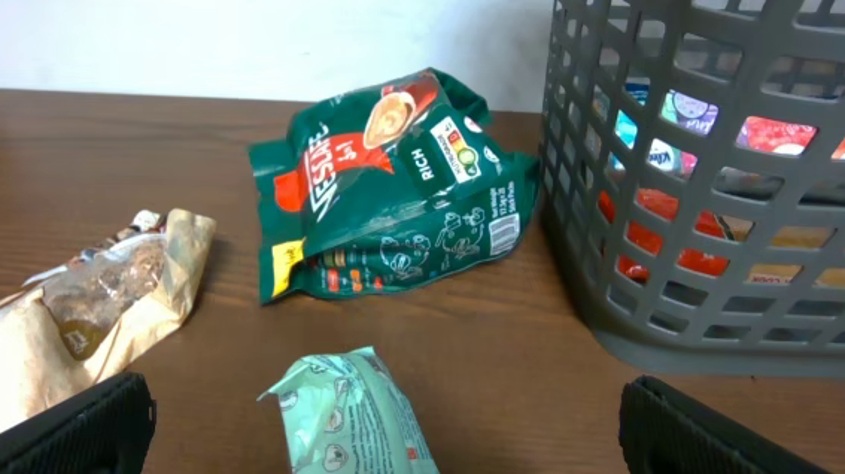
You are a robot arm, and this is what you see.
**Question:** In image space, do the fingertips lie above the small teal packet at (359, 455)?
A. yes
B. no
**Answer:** A.

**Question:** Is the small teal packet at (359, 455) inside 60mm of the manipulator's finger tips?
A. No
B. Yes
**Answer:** A.

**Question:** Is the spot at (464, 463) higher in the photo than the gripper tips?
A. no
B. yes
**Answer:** A.

